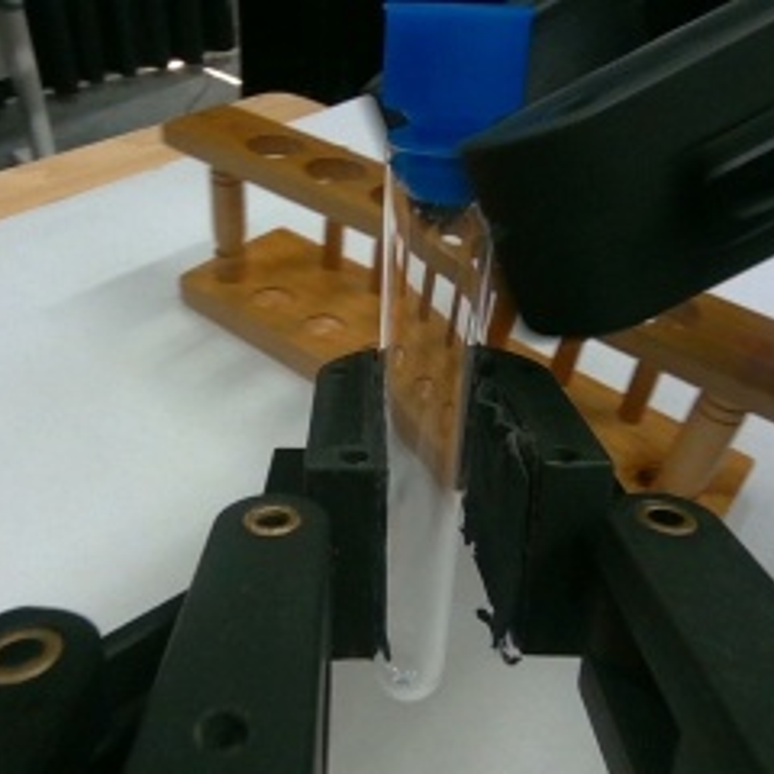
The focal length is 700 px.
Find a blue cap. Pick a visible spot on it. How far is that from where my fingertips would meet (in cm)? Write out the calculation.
Where the fingertips would meet: at (420, 434), depth ≈ 11.4 cm
Blue cap: at (459, 43), depth ≈ 6.2 cm
Ahead = object depth − fingertip depth = 6.2 − 11.4 = -5.2 cm
Right of the fingertips ≈ -0.1 cm
Down from the fingertips ≈ -3.8 cm
Distance = √(ahead² + right² + down²) = √((-5.2)² + (-0.1)² + (-3.8)²) = 6.4 cm
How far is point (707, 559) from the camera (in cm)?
6.5
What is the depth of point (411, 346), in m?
0.08
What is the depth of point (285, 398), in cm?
28.5
